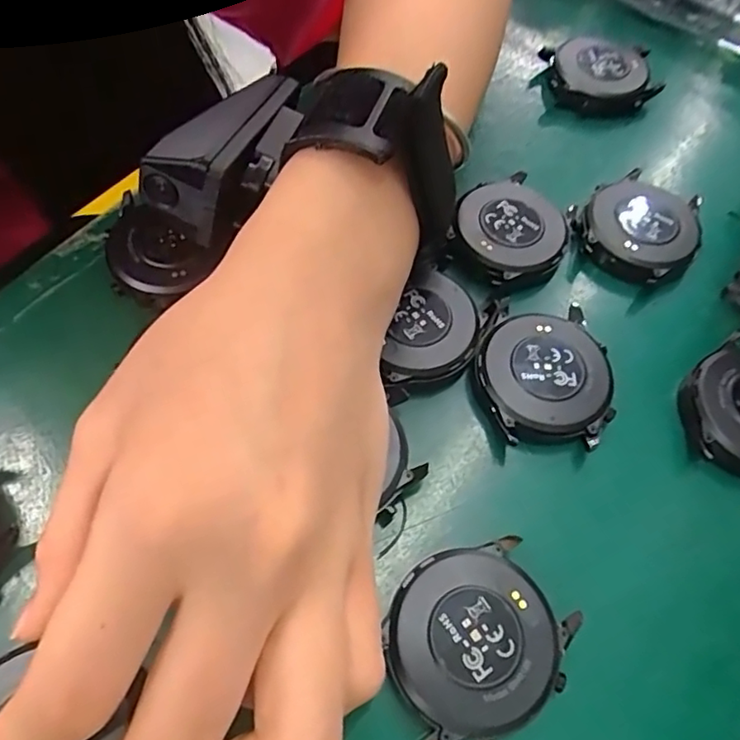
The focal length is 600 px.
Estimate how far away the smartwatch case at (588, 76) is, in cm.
27.6
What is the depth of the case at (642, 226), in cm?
23.6
